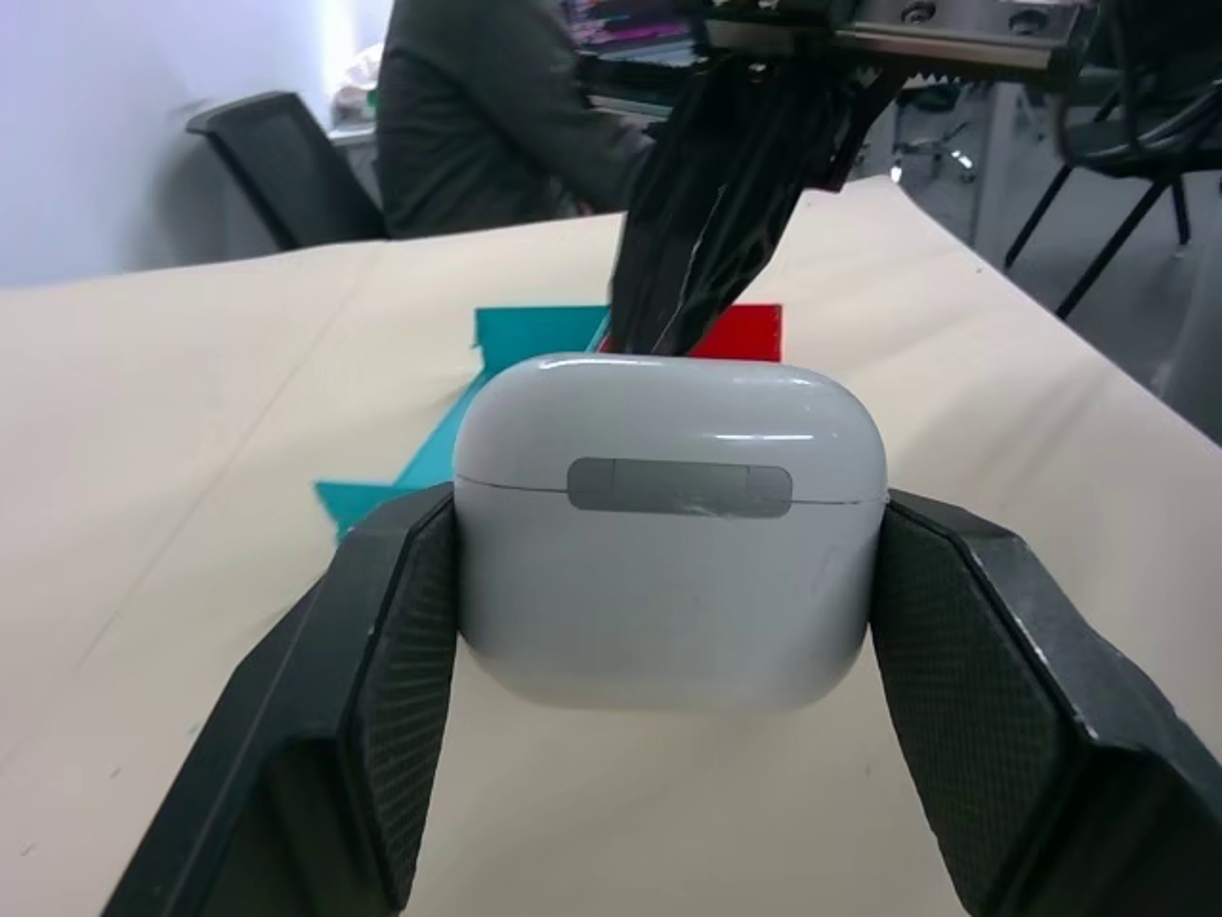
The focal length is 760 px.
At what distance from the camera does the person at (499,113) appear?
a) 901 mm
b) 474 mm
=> a) 901 mm
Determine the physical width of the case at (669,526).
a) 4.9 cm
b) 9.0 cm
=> a) 4.9 cm
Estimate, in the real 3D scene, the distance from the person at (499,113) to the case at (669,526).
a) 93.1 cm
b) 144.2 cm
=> a) 93.1 cm
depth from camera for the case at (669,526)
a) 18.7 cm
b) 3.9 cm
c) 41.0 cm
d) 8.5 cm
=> d) 8.5 cm
